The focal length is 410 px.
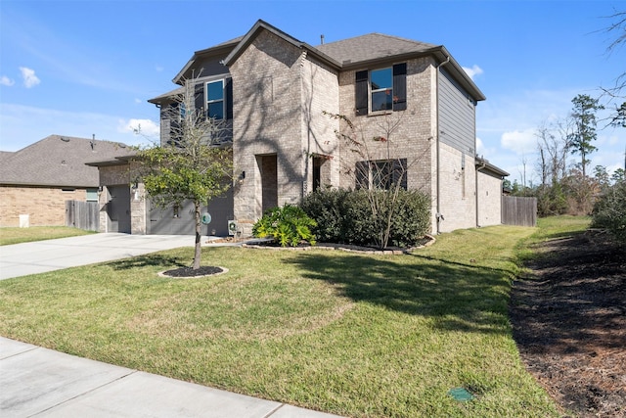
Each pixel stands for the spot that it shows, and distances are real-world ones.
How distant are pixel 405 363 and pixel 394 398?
67 centimetres

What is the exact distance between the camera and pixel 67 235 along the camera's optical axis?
1845 centimetres

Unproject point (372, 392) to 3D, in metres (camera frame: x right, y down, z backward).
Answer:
(0.46, 1.44, -3.19)

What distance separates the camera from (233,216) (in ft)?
52.1

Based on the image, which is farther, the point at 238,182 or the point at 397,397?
the point at 238,182

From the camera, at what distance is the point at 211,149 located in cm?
923

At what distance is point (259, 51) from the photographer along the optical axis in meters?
14.7

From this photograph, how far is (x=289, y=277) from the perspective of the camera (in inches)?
293

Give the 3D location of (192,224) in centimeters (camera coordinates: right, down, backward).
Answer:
(-514, 67, -1730)

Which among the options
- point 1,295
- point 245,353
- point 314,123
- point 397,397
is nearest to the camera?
point 397,397

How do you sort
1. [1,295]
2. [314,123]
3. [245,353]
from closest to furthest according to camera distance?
1. [245,353]
2. [1,295]
3. [314,123]

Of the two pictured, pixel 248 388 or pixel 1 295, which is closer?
pixel 248 388

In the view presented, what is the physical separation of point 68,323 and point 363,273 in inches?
192

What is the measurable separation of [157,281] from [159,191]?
1.64 metres

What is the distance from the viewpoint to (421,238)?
39.7ft

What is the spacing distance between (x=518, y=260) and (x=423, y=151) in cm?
569

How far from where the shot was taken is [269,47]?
47.5 ft

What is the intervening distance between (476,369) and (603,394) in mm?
899

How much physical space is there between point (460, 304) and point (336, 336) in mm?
2038

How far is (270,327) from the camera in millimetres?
4852

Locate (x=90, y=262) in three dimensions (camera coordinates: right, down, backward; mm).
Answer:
(-5536, 1338, -10109)

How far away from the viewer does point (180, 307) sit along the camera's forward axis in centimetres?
571

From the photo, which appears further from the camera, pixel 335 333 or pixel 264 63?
pixel 264 63
